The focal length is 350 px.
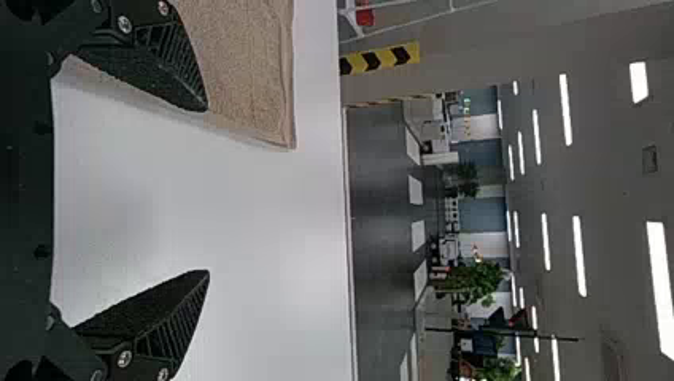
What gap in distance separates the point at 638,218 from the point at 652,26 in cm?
245.4

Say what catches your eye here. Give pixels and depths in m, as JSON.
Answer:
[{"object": "towel", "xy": [245, 64], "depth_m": 0.359}]

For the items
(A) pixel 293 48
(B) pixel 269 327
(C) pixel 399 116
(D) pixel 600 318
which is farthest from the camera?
(C) pixel 399 116

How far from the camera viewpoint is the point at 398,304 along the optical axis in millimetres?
4958

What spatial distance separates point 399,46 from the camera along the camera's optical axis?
2105 mm

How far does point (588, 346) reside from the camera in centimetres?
519.8

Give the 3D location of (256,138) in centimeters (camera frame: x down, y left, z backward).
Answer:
(-5.7, 9.6, -39.0)

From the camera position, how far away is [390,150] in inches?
207.45

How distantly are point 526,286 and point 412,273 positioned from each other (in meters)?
4.794

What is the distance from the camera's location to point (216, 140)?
332 millimetres

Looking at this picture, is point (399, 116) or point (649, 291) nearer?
point (649, 291)

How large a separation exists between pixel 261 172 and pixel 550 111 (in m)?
7.585

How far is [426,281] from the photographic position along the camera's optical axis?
818.5 centimetres

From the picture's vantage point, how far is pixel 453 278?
8.489 m

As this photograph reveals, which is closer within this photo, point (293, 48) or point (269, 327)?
point (269, 327)

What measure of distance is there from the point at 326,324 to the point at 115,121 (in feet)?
1.319

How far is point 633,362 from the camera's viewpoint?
383.0 centimetres

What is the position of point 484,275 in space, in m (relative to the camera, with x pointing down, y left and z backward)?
(2.124, -3.483, -8.443)
